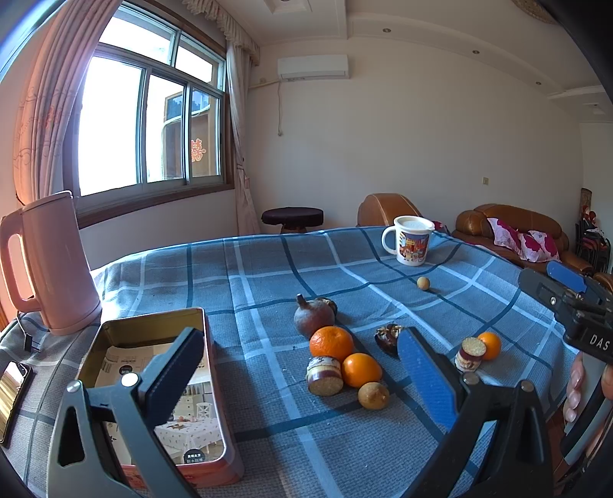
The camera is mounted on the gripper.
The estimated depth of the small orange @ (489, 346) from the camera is 0.198 m.
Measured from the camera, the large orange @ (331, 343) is 0.229 m away.
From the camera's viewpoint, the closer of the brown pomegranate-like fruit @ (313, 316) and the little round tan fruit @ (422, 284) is the brown pomegranate-like fruit.
